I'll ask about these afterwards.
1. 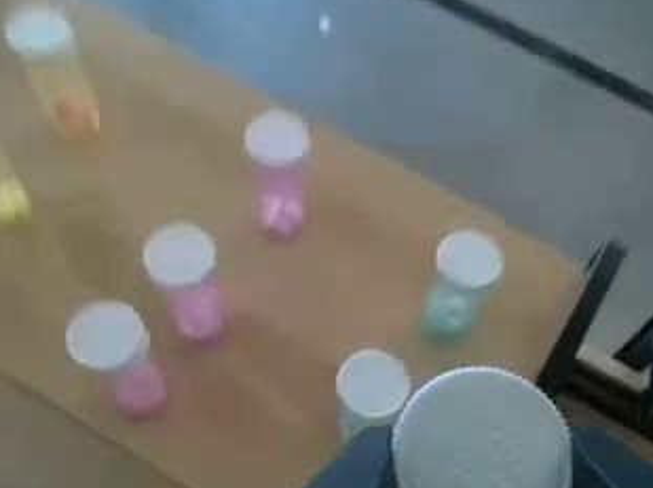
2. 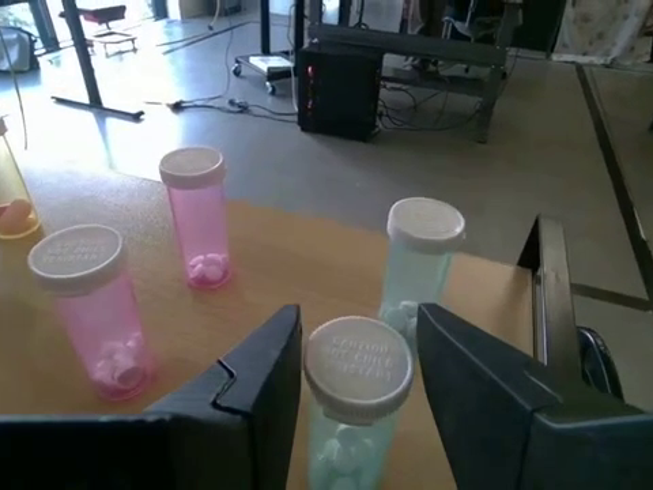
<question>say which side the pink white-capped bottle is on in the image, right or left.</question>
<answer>Left</answer>
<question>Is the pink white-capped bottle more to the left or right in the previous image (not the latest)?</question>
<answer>Left</answer>
